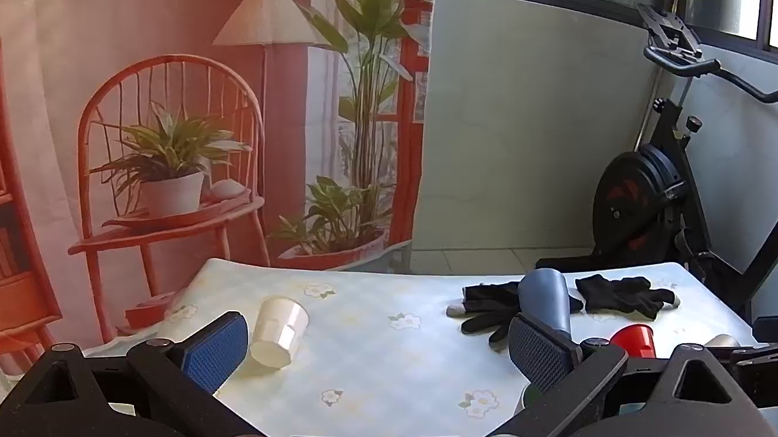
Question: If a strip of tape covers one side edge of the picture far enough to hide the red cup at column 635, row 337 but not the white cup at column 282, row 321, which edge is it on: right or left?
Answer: Right

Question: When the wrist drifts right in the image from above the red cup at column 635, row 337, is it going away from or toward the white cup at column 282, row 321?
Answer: Away from

